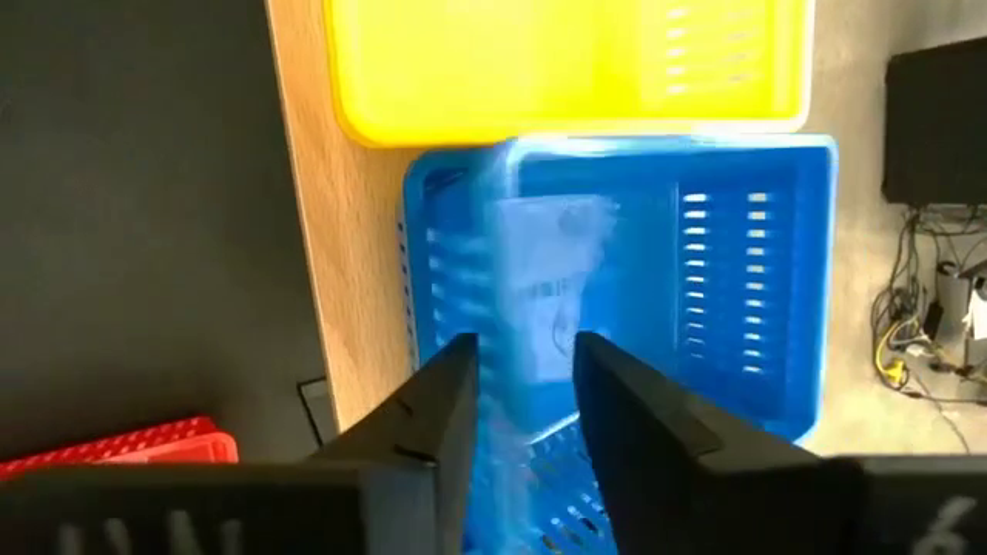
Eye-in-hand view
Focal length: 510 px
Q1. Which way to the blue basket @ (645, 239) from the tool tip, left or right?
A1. Pretty sure it's right.

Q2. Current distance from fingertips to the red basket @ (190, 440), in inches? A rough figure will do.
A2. 8 inches.

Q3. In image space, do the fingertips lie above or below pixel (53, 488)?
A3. The fingertips appear above pixel (53, 488) in the frame.

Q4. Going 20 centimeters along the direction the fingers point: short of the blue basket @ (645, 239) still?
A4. nope

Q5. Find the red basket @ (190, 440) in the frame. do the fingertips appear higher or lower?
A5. In the frame, the fingertips appear higher than the red basket @ (190, 440).

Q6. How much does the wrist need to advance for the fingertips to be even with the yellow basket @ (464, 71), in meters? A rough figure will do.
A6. Roughly 0.09 meters ahead of the tips.

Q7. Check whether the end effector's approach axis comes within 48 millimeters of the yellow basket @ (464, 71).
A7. nope

